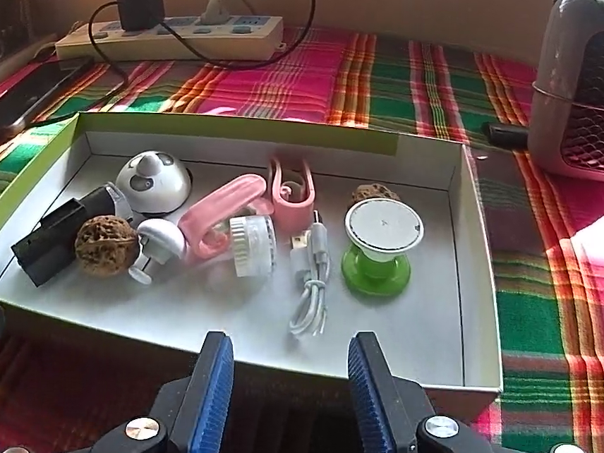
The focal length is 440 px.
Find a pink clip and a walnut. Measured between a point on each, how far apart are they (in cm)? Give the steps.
Pink clip: at (244, 194), depth ≈ 20.7 cm
Walnut: at (106, 245), depth ≈ 18.7 cm
Offset across the image ≈ 6.6 cm
Depth offset = 20.7 − 18.7 = 2.0 cm
Straight-line distance = √(offset across the image² + depth offset²) = √(6.6² + 2.0²) = 6.9 cm
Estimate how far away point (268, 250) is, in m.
0.189
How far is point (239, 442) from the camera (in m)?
0.149
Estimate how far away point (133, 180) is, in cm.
22.4
